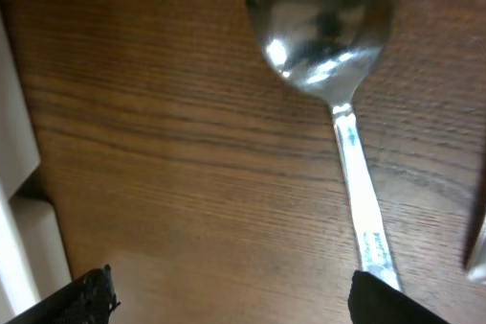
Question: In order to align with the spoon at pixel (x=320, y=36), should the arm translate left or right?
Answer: right

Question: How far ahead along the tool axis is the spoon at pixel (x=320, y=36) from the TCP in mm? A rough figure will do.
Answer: 41 mm

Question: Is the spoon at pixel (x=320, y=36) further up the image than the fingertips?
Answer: yes

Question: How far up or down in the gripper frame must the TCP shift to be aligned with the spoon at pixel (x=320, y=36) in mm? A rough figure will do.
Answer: up 69 mm

